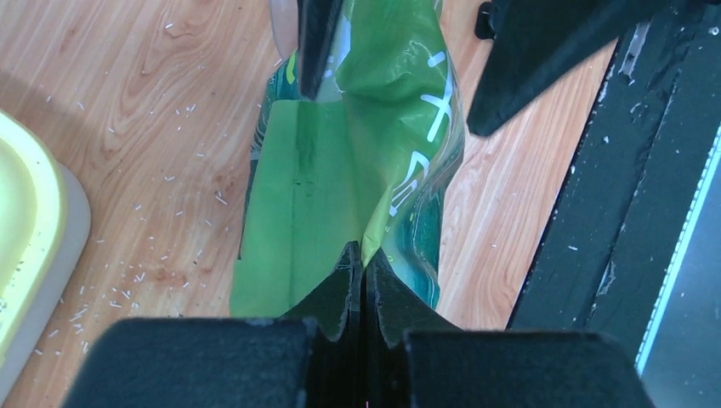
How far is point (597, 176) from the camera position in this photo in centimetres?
33.5

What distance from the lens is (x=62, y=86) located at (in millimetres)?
303

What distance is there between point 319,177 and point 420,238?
8.3cm

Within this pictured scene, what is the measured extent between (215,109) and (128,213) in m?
0.113

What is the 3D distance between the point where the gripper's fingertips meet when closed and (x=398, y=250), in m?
0.032

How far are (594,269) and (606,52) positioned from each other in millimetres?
205

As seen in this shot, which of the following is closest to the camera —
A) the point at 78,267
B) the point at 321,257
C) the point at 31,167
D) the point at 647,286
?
the point at 321,257

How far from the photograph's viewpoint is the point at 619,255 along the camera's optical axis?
1.081 ft

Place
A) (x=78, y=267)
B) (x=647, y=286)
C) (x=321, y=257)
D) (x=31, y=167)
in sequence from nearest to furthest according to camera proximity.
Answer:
(x=321, y=257)
(x=31, y=167)
(x=78, y=267)
(x=647, y=286)

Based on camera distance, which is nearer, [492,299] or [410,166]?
[410,166]

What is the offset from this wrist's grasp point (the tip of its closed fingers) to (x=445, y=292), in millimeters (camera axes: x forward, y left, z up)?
(171, -70, -57)

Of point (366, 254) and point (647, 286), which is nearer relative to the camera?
point (366, 254)

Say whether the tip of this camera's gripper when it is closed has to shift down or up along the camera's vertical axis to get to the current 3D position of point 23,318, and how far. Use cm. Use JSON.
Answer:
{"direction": "down", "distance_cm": 5.0}

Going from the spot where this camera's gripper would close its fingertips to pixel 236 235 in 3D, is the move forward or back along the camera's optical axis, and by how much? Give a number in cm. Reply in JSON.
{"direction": "forward", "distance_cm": 15.9}

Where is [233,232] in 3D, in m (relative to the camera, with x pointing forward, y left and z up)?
(0.309, 0.113, -0.021)

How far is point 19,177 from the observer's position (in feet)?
0.705

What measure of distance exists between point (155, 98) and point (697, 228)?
0.500 meters

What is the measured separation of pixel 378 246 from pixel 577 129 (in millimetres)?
302

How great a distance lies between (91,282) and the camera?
0.297 meters

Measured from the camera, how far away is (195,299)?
303 mm

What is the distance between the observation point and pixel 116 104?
1.004ft

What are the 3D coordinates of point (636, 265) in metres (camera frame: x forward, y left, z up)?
(0.330, -0.244, -0.053)

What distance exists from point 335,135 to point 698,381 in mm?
405

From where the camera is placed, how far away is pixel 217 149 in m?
0.311

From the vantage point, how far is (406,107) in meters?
0.130

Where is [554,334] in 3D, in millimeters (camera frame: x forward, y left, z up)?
(34, -17, -12)
